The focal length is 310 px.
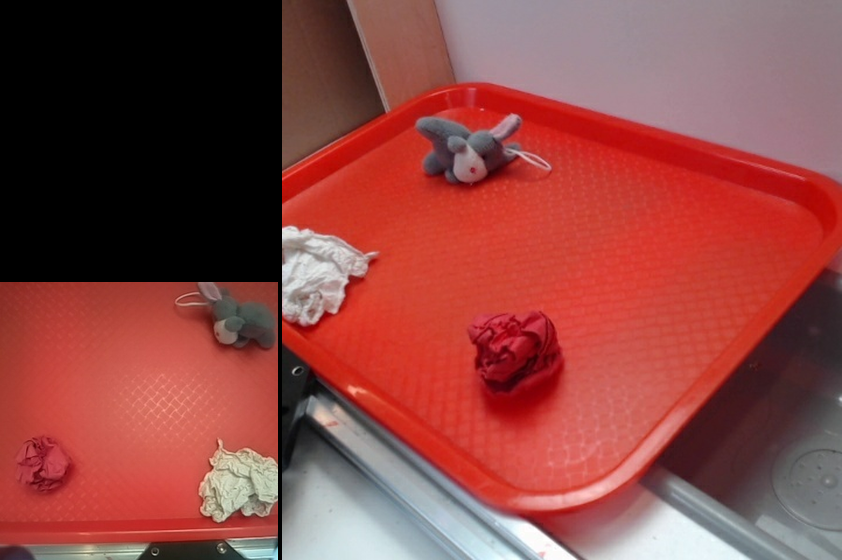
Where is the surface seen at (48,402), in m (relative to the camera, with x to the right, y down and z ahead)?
(-0.093, -0.019, 0.328)

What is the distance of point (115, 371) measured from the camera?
0.328 m

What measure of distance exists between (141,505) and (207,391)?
0.133 m

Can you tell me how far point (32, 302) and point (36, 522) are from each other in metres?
0.233

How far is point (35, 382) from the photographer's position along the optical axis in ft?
1.092

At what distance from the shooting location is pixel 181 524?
11.29 inches

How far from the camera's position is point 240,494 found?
0.284m

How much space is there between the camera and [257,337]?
0.318m

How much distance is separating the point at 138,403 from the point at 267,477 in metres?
0.148

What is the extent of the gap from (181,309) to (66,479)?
8.42 inches

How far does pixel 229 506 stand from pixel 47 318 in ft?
0.886

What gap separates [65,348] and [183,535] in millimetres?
224

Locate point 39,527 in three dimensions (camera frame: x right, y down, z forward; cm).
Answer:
(-9.8, 10.3, 29.7)

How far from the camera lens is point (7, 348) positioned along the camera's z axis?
0.342 metres

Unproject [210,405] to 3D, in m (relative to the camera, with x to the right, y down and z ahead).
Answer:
(0.072, -0.017, 0.315)

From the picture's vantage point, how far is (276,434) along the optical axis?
1.000 ft

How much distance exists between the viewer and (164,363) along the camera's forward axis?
0.327 metres

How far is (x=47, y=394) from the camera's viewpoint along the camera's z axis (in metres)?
0.330
